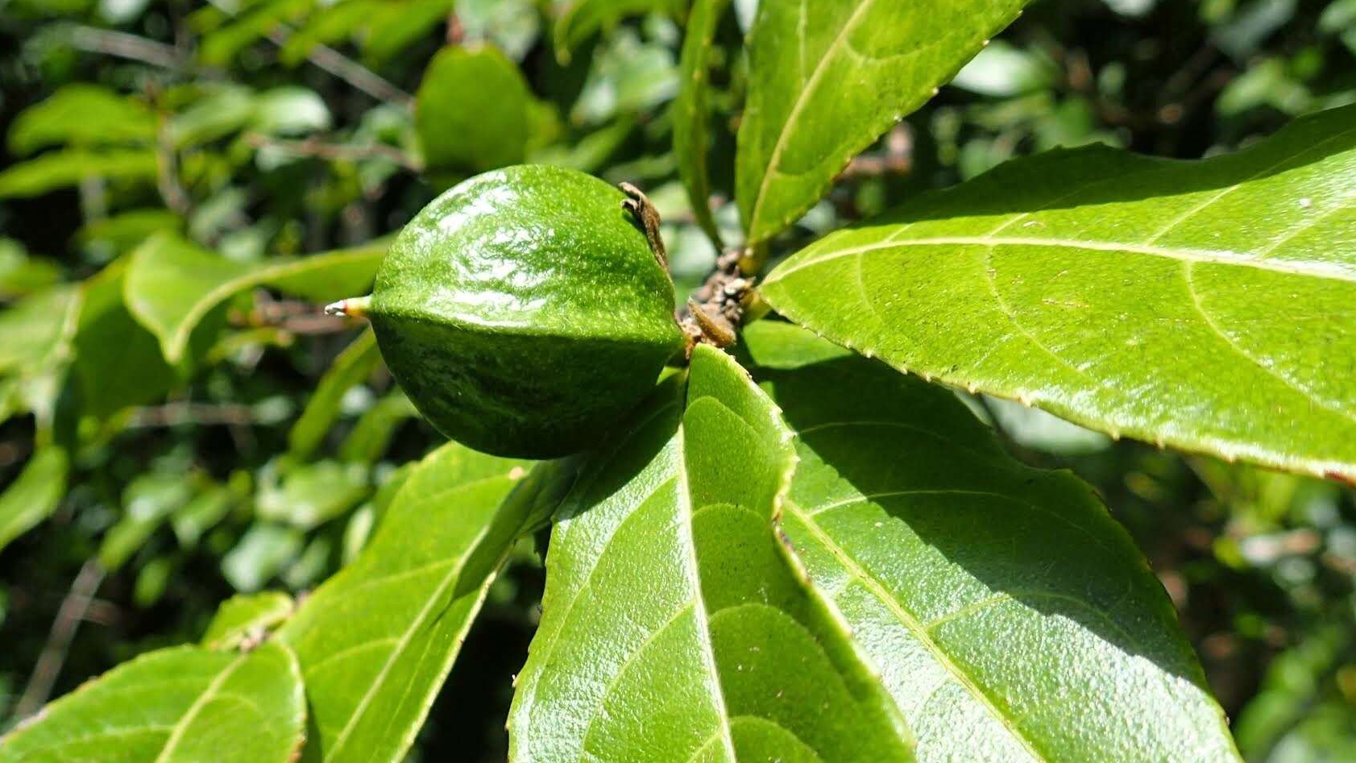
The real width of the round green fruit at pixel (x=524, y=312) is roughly 2.4 cm.
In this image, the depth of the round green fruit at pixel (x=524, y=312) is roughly 10.1 cm.
